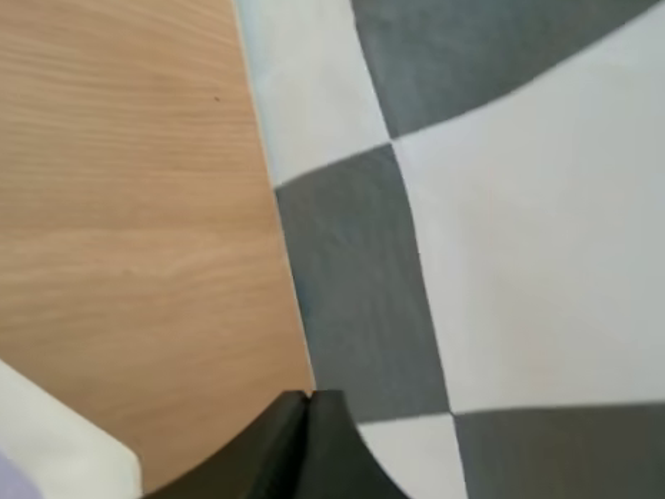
Input: The point at <149, 422> is how far from the camera? Write numbers in words.
Output: Twenty-six centimetres.
Input: How far is the point at <172, 345> from the point at <399, 16>? Write numbers in words.
Output: Twenty-one centimetres.
Input: By what amount is the point at <169, 335> deeper than the point at <279, 432>? Write numbers in words.
Output: Eighteen centimetres.
Input: Please tell me the depth of the point at <592, 37> as seen from the camera. Write numbers in words.
Output: Twenty-four centimetres.
Input: Please report the distance between the lens and the point at <399, 16>. Write numbers in words.
Output: Thirty centimetres.
Input: Guess how far the point at <172, 345> is from the lens. Write numbers in words.
Output: Twenty-eight centimetres.
Input: How far is the point at <6, 125> from where the picture was taken? Write numbers in words.
Output: Twenty-five centimetres.
